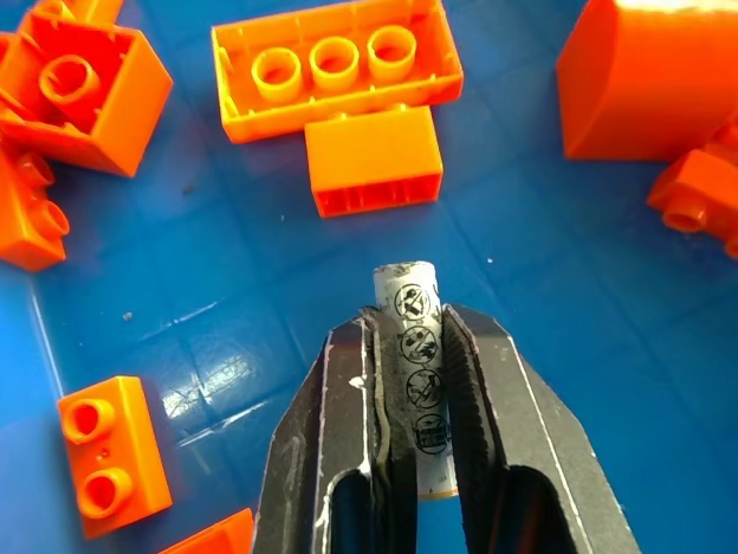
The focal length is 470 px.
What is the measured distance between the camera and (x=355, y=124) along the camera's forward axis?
0.374 ft

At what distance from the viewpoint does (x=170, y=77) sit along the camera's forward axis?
0.129m

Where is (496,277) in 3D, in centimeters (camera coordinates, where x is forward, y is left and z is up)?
(11.9, -3.2, 0.0)

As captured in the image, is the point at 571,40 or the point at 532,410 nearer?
the point at 532,410

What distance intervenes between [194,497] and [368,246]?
73 mm

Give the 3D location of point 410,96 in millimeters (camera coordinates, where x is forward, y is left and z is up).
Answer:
(121, -11, 47)

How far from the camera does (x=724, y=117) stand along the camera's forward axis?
0.352 feet

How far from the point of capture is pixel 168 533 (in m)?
0.104

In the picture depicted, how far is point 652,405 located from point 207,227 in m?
0.120

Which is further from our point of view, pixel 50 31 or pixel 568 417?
pixel 50 31

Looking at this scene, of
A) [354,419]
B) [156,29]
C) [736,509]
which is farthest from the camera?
[156,29]

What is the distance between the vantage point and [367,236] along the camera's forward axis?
0.122m

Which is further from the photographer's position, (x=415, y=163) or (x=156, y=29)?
(x=156, y=29)

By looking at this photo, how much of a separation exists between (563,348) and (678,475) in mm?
37

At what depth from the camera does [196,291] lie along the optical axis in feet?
0.389

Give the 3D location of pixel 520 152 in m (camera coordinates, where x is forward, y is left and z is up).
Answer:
(0.128, -0.042, 0.034)

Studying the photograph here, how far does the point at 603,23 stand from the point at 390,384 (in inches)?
3.66

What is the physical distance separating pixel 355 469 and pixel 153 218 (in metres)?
0.095

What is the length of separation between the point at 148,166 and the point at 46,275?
0.039m

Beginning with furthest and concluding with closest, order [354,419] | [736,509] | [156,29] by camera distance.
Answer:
1. [156,29]
2. [736,509]
3. [354,419]

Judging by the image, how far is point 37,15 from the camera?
0.370ft

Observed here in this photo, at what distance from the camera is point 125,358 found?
4.50 inches

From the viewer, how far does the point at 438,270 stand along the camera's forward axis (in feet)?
0.393
